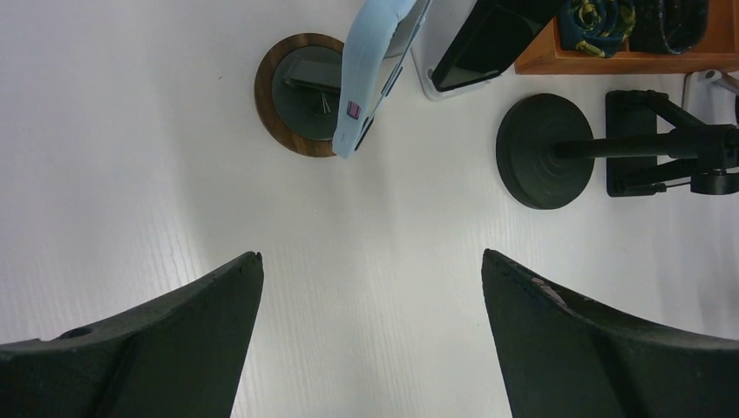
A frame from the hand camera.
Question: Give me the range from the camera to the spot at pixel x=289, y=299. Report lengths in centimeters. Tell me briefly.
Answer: The camera sees the spot at pixel x=289, y=299 at a depth of 28.8 cm.

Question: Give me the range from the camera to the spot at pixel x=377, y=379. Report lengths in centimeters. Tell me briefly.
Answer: The camera sees the spot at pixel x=377, y=379 at a depth of 31.5 cm.

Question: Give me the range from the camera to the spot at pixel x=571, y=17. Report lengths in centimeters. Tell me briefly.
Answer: The camera sees the spot at pixel x=571, y=17 at a depth of 30.4 cm.

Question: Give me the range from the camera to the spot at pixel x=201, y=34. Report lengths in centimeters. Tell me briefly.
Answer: The camera sees the spot at pixel x=201, y=34 at a depth of 26.3 cm.

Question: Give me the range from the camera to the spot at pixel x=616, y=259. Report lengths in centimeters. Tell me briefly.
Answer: The camera sees the spot at pixel x=616, y=259 at a depth of 41.2 cm.

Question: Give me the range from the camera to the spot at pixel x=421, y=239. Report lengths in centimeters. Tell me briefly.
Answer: The camera sees the spot at pixel x=421, y=239 at a depth of 32.7 cm.

